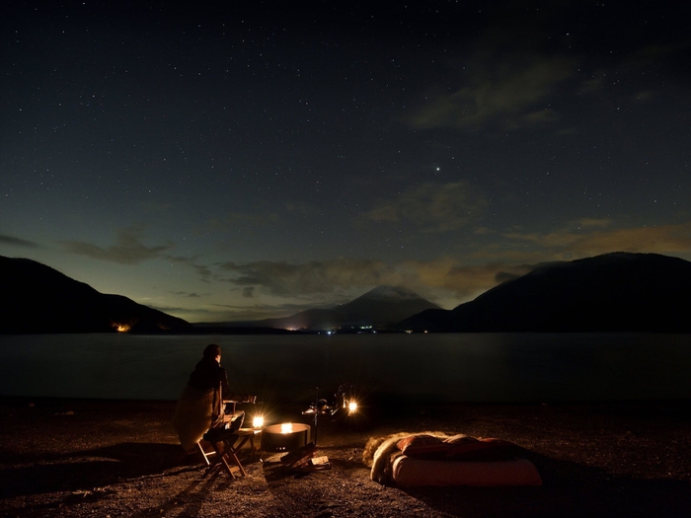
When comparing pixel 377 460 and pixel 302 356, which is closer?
pixel 377 460

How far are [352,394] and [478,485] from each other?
4041mm

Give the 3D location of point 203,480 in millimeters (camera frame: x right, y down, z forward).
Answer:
(-1764, 2754, 6043)

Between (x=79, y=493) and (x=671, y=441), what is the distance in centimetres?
911

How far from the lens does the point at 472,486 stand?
5.62 metres

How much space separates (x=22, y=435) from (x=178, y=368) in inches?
1513

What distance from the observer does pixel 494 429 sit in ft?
31.2

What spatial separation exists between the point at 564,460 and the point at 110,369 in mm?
44819

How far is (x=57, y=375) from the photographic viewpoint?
3800 cm

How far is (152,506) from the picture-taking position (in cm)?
512

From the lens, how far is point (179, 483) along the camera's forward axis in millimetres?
5883

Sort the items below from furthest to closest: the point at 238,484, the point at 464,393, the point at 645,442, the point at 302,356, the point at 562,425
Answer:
the point at 302,356 → the point at 464,393 → the point at 562,425 → the point at 645,442 → the point at 238,484

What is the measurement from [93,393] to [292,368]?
80.5 ft

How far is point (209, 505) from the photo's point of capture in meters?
5.13

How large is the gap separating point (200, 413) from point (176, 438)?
2.65m

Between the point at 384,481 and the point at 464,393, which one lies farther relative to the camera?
the point at 464,393

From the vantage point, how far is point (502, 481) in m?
5.64

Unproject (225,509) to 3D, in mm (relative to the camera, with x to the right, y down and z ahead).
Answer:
(-1242, 2596, 5023)

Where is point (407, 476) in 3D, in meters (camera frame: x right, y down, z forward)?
(0.72, 2.53, 5.66)

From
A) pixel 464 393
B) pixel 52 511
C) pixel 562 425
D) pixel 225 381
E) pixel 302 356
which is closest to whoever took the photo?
pixel 52 511

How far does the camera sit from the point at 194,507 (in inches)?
200

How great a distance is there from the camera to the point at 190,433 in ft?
22.0

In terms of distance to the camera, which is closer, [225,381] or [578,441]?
[225,381]
